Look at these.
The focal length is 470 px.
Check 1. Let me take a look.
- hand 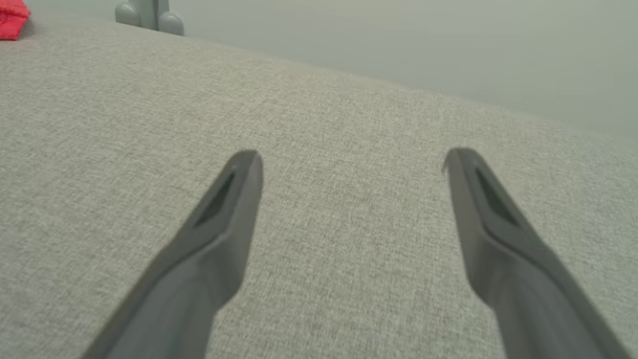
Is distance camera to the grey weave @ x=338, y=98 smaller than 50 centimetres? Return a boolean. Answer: True
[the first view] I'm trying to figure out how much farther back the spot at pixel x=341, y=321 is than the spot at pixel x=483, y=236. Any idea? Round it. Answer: 9 centimetres, approximately.
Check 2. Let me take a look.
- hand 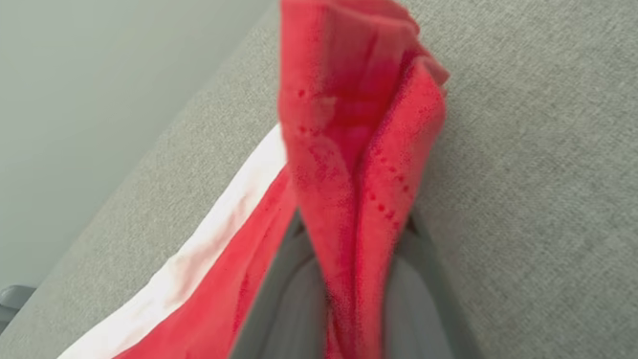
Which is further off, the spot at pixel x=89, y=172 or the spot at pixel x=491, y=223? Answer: The spot at pixel x=89, y=172, by depth.
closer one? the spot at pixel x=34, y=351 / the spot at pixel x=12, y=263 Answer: Going with the spot at pixel x=34, y=351.
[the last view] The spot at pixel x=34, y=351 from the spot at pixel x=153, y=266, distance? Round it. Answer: Straight line: 10 centimetres.
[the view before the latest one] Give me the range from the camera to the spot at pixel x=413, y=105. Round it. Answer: Around 31 centimetres.
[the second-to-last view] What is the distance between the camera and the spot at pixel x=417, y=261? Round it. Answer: I'd say 20 centimetres.
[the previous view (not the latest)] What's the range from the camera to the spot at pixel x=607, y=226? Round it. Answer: I'd say 23 centimetres.
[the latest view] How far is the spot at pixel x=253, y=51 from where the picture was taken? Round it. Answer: It's roughly 26 centimetres from the lens.
